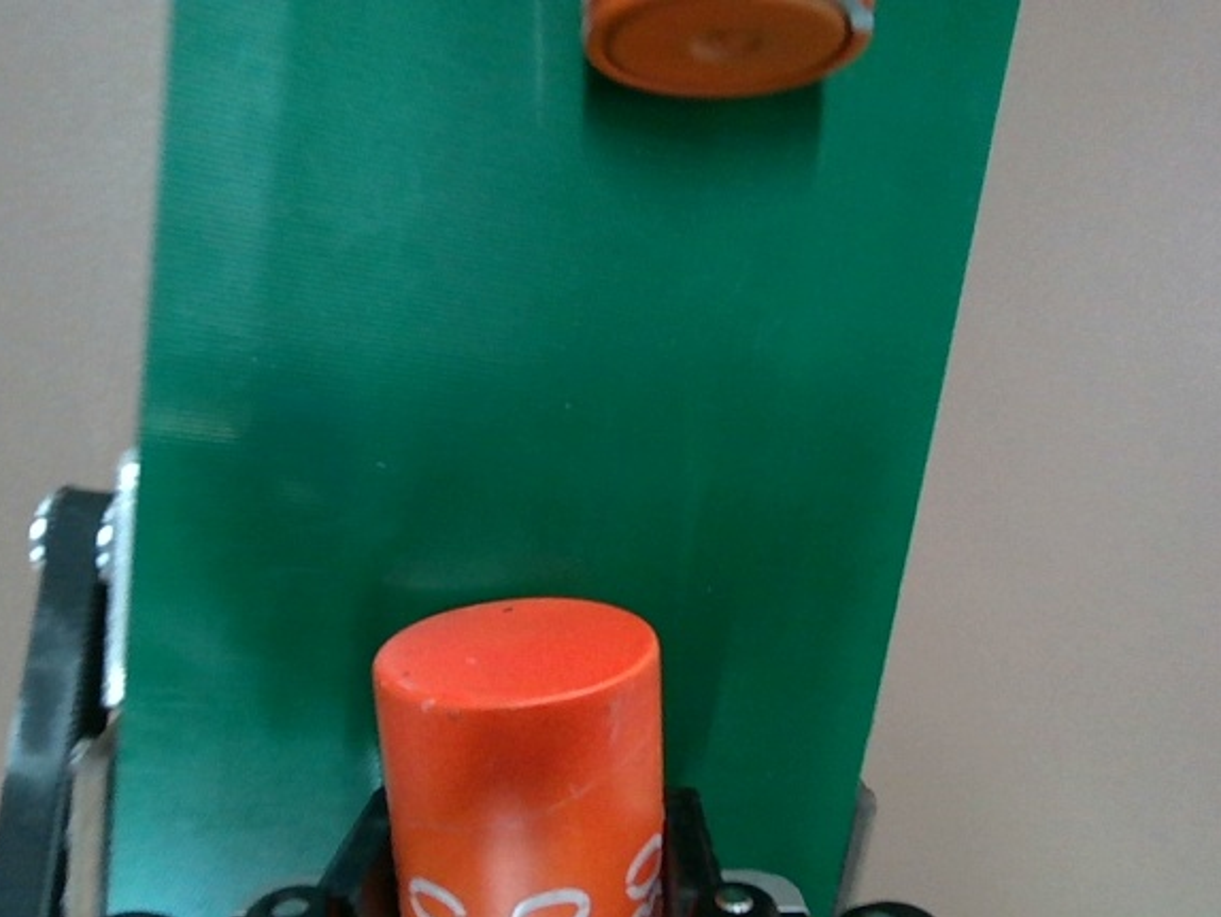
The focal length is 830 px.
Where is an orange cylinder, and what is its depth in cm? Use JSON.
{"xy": [520, 713], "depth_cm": 11.9}
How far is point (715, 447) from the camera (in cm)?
16.0
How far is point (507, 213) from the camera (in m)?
0.147
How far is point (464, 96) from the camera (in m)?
0.142
